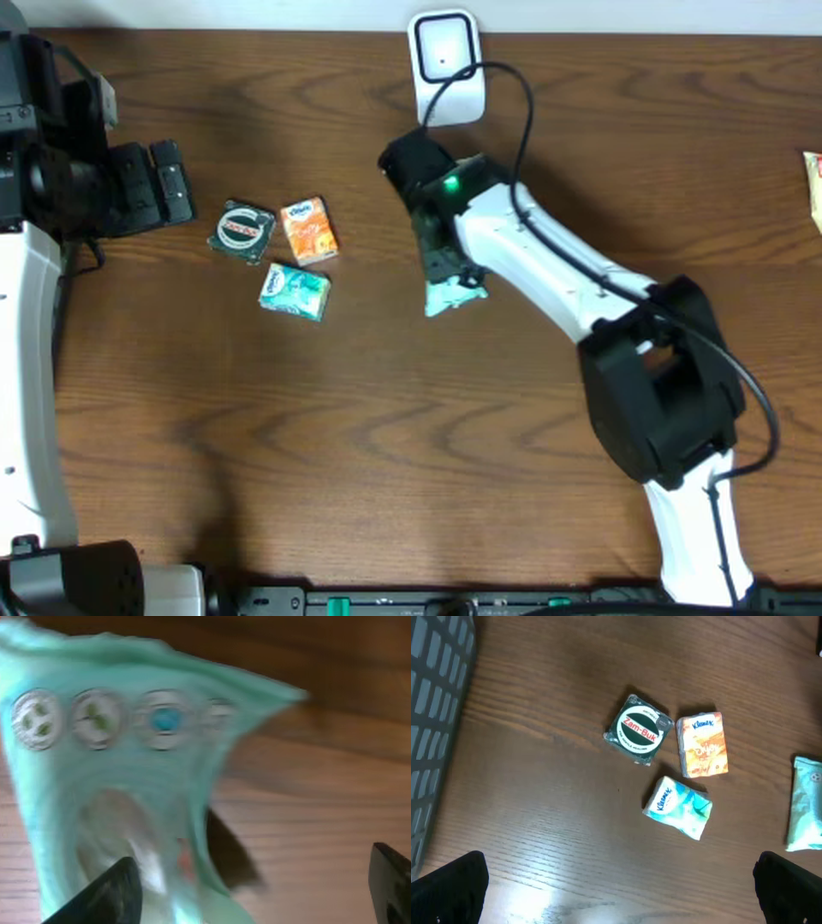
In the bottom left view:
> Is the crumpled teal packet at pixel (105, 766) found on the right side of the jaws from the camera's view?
No.
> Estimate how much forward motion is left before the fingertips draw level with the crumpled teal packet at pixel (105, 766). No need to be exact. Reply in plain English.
Along where the gripper points, the separation between its tips and the crumpled teal packet at pixel (105, 766) is 2 cm.
